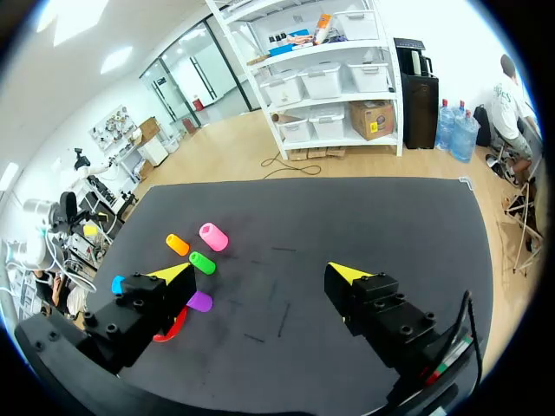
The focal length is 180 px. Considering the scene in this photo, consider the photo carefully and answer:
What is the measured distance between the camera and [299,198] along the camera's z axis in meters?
0.380

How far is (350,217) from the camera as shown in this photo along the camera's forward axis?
30.2 cm

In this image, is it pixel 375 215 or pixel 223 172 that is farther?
pixel 223 172

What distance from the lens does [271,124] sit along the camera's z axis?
4.870 ft

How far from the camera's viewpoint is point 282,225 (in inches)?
13.89

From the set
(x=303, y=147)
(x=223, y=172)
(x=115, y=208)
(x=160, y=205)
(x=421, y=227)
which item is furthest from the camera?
(x=115, y=208)

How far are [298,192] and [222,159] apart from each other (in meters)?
2.118

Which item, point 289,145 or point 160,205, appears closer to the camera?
point 160,205

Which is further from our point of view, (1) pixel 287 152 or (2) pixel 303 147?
(1) pixel 287 152

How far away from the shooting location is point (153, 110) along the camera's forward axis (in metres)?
3.694

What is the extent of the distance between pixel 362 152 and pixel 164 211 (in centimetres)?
151.9

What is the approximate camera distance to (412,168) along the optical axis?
3.531 feet

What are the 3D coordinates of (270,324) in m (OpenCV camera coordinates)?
(0.007, 0.184, 0.232)

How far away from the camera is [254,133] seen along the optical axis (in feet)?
8.147

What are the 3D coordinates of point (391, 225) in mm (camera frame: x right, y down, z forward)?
(210, 39, 255)

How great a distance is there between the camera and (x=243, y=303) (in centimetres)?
27.1

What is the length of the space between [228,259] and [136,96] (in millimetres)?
5150

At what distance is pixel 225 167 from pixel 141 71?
411.0 centimetres

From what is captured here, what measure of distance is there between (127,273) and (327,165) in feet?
5.044

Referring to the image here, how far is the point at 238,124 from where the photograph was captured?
10.028 feet

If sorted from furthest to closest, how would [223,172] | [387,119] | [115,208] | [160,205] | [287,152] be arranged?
[115,208] > [223,172] > [287,152] > [387,119] > [160,205]

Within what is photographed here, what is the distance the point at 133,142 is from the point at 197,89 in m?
2.168

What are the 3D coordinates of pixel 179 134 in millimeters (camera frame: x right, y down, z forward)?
(-2236, -1737, 4091)
